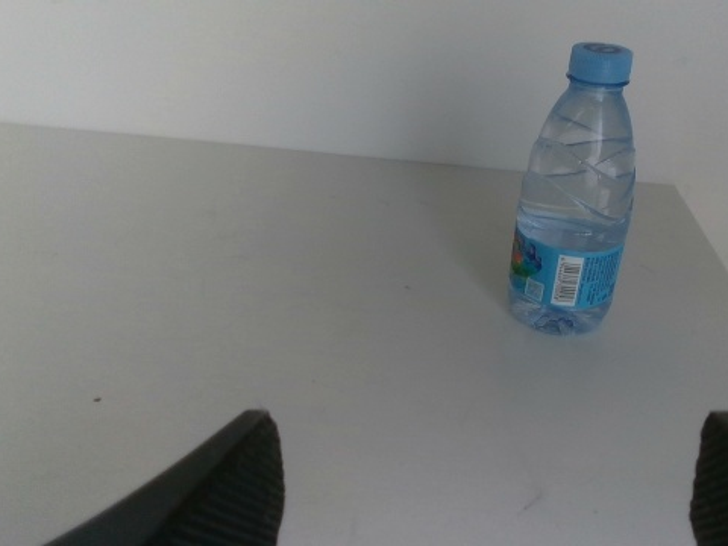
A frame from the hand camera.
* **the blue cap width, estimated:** 2 cm
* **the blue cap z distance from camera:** 35 cm
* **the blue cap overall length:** 3 cm
